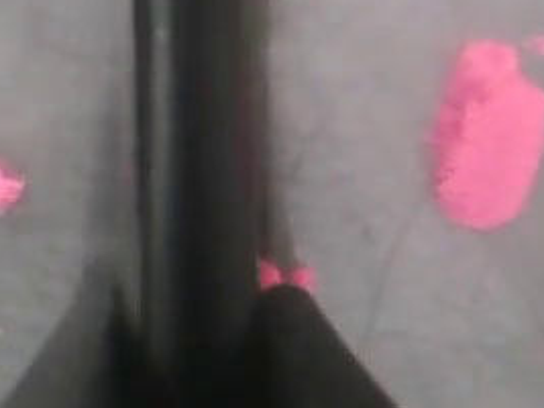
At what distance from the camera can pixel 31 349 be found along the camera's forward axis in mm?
121

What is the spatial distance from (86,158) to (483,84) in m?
0.047

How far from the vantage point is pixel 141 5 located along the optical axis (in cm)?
10.8

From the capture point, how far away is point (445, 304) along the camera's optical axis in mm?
124

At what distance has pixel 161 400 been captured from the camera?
0.355 ft

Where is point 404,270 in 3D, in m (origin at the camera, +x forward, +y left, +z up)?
(0.122, -0.016, -0.008)

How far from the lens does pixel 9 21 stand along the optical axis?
4.45 inches

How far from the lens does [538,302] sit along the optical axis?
124 mm

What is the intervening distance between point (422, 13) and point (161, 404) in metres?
0.053

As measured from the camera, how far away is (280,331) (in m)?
0.107

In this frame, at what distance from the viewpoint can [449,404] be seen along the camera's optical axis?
126mm

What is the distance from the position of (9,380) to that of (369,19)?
6.1cm

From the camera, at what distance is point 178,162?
0.107m

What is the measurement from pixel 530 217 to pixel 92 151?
5.2 cm

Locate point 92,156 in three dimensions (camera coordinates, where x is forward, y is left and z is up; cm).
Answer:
(11.7, 2.1, 0.6)

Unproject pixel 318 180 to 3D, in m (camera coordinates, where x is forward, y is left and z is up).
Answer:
(0.119, -0.005, 0.003)

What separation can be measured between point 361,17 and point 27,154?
4.2 cm
